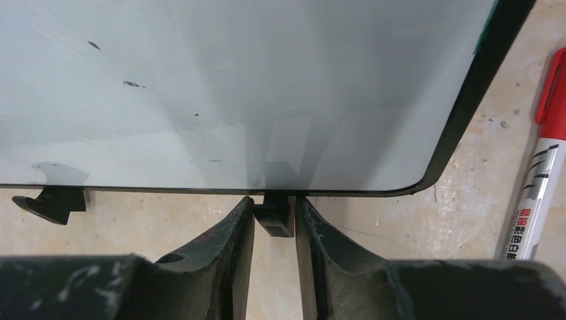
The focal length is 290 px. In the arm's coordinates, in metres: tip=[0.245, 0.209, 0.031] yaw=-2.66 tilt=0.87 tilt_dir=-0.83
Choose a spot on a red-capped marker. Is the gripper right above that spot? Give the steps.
Red-capped marker: pixel (542, 167)
Where the gripper would land: (275, 201)
Error right in the picture ≈ 0.118 m
Error up in the picture ≈ 0.019 m
Picture right, in the arm's axes = (cos(yaw), sin(yaw)) = (cos(-2.66), sin(-2.66)) = (-0.886, -0.463)
Picture up, in the arm's axes = (-sin(yaw), cos(yaw)) = (0.463, -0.886)
Move = error right · picture right + error up · picture up = 0.118 · (-0.886, -0.463) + 0.019 · (0.463, -0.886) = (-0.096, -0.071) m
Target = tip + move = (0.245, 0.209) + (-0.096, -0.071) = (0.149, 0.138) m
Length of the move = √((-0.096)² + (-0.071)²) = 0.119 m
Lined up (within 0.02 m)? 0.119 ≥ 0.02, so no
